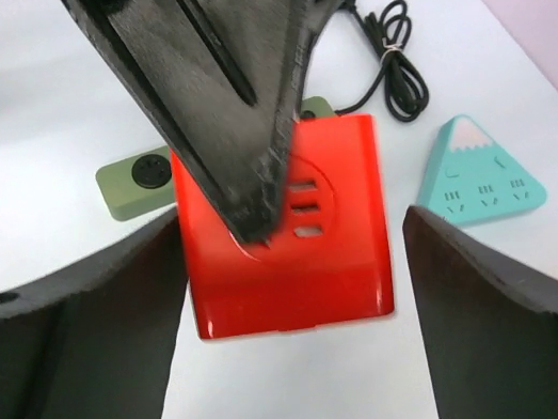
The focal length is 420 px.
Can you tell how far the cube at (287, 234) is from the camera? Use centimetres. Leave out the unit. 12.2
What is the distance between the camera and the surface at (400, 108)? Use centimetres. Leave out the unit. 53.4
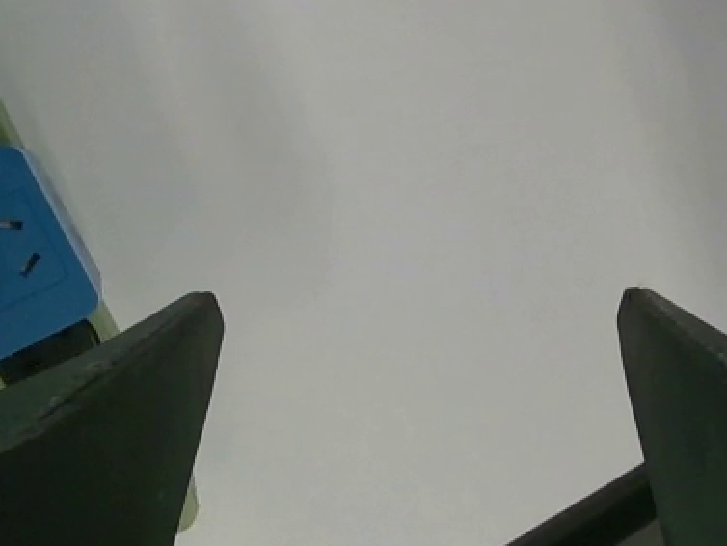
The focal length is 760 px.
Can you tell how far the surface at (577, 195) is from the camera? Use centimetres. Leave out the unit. 39.3
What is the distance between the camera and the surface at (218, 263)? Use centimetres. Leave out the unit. 34.1
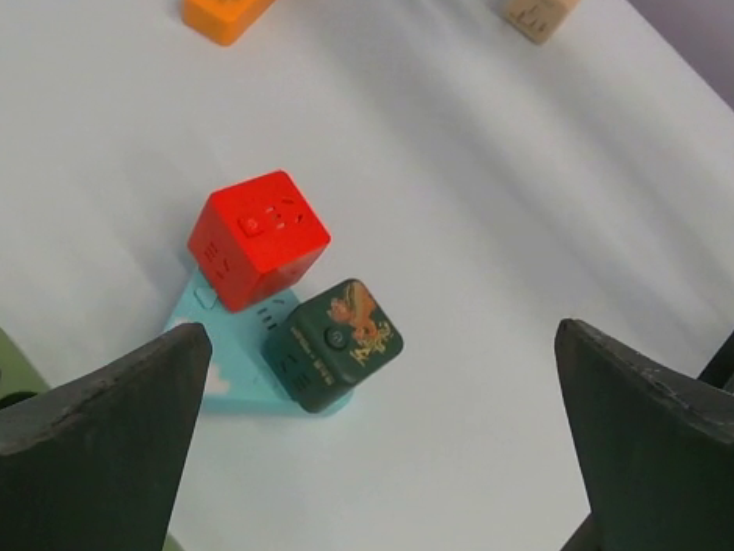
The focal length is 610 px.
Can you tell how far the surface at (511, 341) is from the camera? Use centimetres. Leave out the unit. 49.4
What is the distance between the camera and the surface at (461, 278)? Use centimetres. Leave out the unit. 50.3
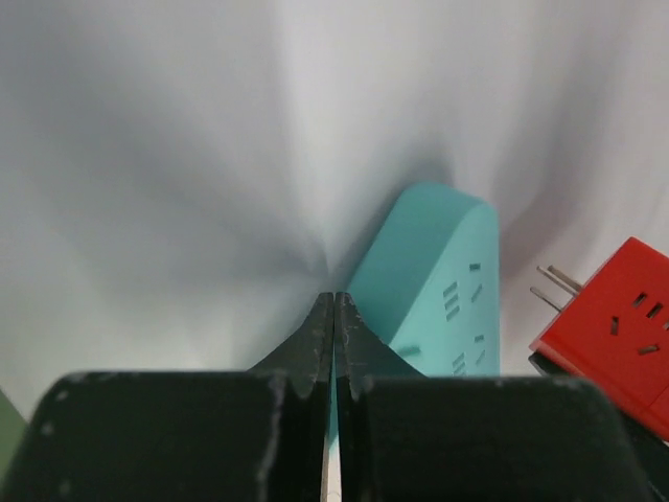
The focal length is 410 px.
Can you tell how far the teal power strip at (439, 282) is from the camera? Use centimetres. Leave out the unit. 14.0
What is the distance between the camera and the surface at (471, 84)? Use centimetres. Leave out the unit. 15.1
